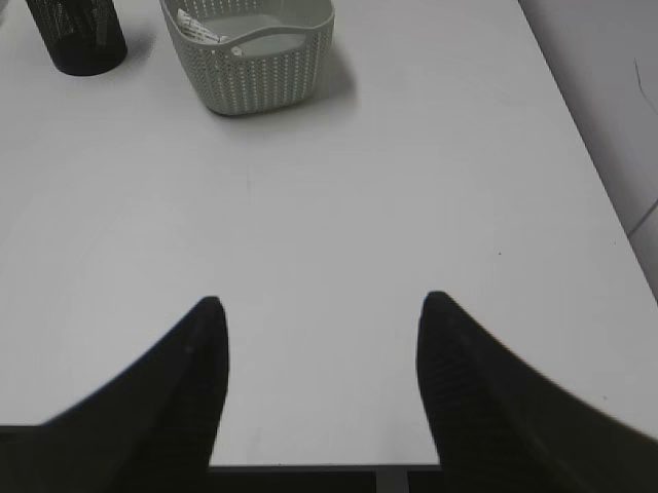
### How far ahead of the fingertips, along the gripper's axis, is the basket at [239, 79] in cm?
36.8 cm

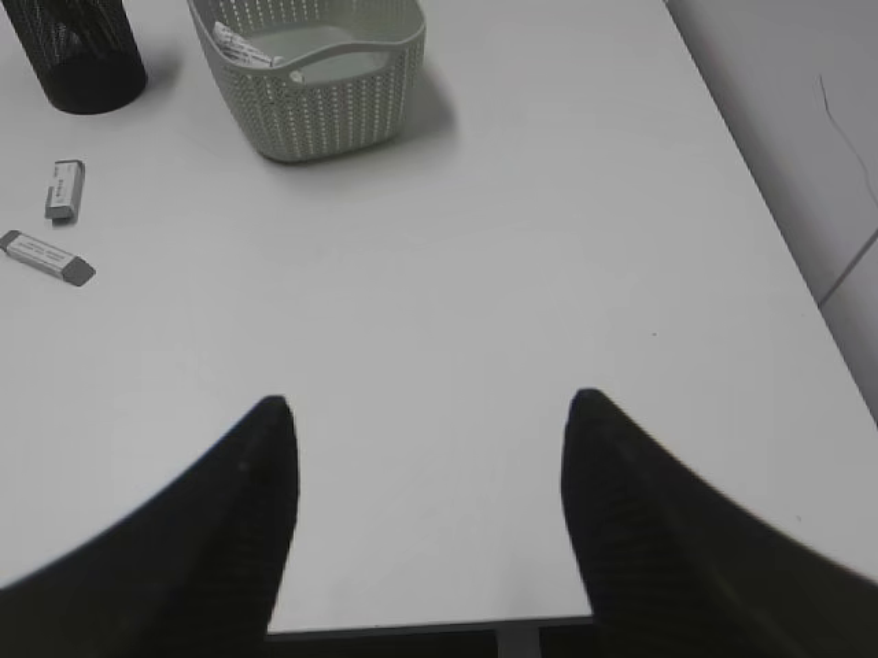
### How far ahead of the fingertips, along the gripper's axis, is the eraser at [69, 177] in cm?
37.1 cm

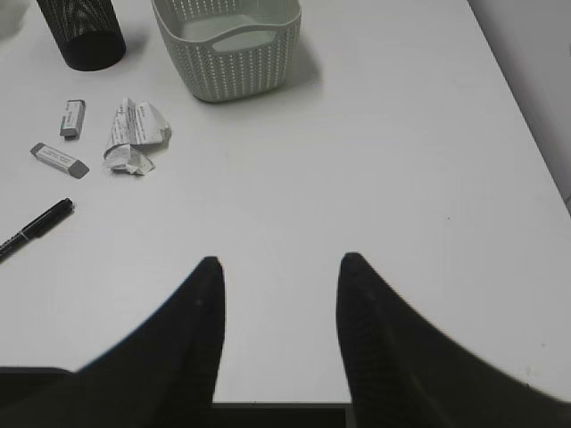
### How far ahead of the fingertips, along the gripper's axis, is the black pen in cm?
25.4 cm

